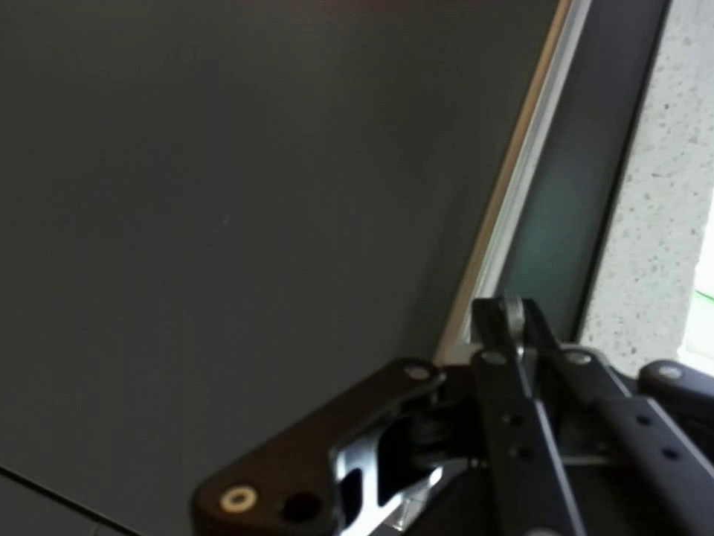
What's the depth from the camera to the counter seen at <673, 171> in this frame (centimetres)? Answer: 21.8
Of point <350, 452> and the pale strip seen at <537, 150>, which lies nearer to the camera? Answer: point <350, 452>
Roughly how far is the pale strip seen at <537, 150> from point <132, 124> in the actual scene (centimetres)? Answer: 20.0
